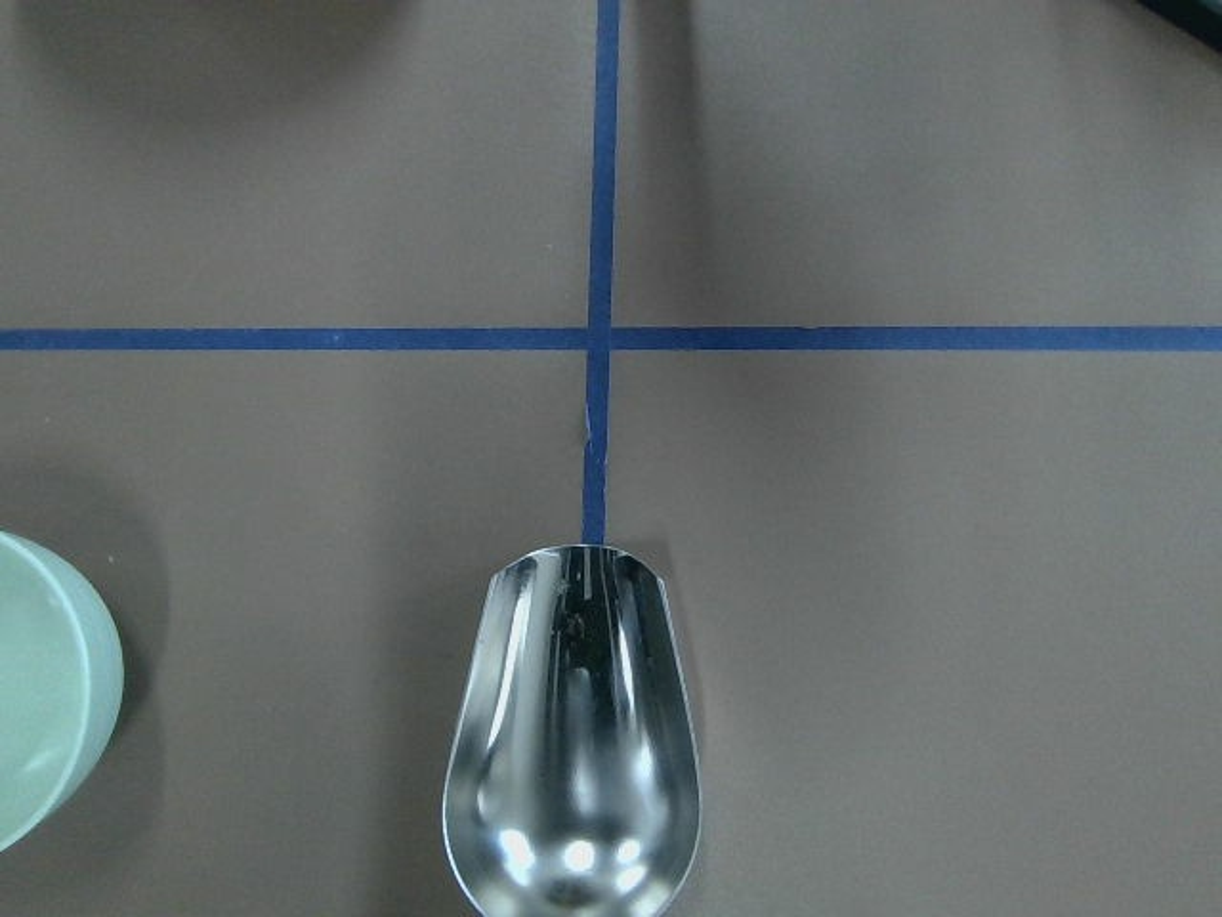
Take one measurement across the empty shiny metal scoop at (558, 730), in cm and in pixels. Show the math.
True size: about 9.2 cm
Edge pixels: (457, 730), (692, 730)
Size in pixels = 692 - 457 = 235 px
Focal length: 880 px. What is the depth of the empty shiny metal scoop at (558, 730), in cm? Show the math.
Depth = focal length * true size / size in pixels = 880 * 9.2 / 235 = 34.5 cm
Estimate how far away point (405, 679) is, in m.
0.380
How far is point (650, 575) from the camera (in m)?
0.364
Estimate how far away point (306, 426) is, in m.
0.393
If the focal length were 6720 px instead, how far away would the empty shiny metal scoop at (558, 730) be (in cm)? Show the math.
Depth = focal length * true size / size in pixels = 6720 * 9.2 / 235 = 263.1 cm
